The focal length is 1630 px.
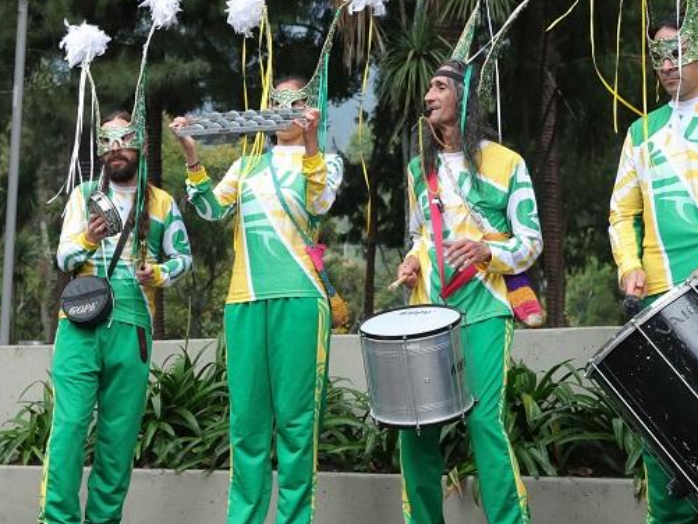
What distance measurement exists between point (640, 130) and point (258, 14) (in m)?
2.21

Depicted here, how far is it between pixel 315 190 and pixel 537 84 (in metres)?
12.8

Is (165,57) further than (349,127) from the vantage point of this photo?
No

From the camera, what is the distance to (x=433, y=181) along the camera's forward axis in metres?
7.27

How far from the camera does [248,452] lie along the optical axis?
7.44 m

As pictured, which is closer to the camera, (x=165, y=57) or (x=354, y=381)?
(x=354, y=381)

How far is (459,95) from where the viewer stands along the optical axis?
7.21m

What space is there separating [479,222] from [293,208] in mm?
896

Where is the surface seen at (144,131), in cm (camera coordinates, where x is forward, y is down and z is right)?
(804, -64, -101)

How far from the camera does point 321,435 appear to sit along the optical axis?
28.1 ft

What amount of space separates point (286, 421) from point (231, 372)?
1.14 feet

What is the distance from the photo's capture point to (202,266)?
36152mm

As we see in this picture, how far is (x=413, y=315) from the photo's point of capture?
22.4 feet

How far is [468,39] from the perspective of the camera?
7.41m

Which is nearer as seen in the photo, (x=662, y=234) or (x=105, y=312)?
(x=662, y=234)

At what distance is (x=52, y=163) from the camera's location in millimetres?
25764

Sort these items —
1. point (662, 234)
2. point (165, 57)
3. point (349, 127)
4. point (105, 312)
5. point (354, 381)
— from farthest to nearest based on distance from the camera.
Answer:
point (349, 127)
point (165, 57)
point (354, 381)
point (105, 312)
point (662, 234)

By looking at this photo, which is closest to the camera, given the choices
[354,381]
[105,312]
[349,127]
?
[105,312]

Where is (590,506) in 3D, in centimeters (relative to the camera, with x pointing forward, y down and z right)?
(740, 110, 109)

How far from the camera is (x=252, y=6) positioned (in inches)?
315

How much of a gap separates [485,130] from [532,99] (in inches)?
509

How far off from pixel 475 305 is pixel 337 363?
235cm

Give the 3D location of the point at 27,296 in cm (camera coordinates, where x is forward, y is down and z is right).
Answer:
(4724, 100, -939)
